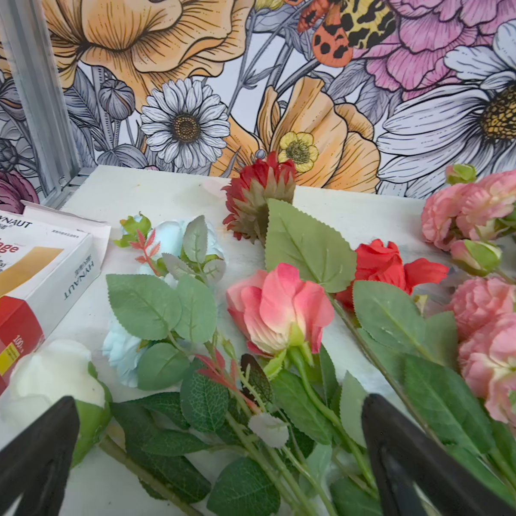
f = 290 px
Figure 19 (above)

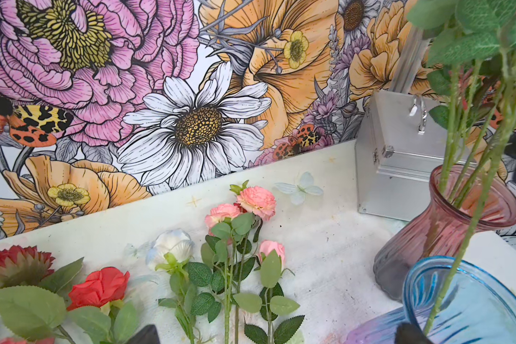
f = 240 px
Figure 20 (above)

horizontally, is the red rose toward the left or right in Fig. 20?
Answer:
left
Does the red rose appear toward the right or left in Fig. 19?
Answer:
right
